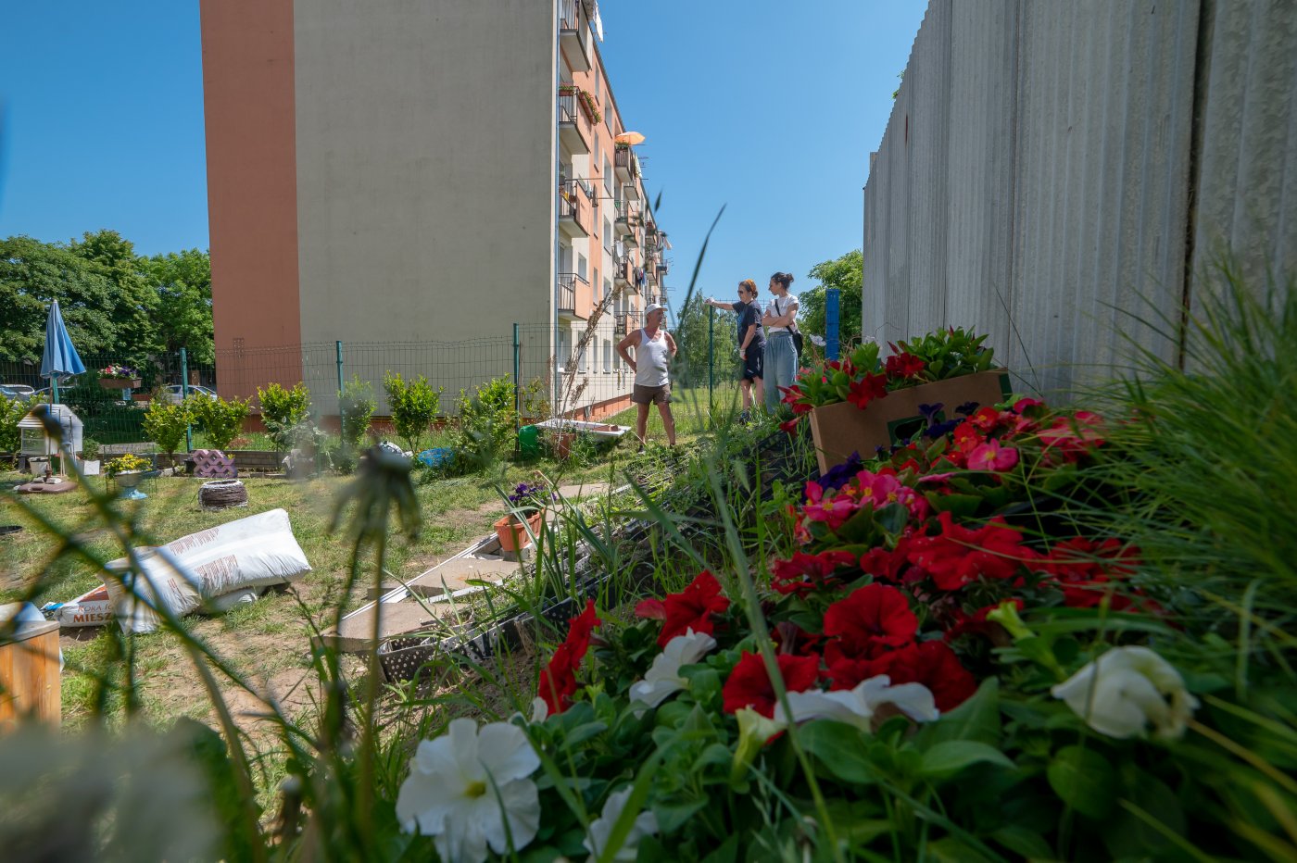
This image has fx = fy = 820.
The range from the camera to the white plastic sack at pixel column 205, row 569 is 294.1 centimeters.
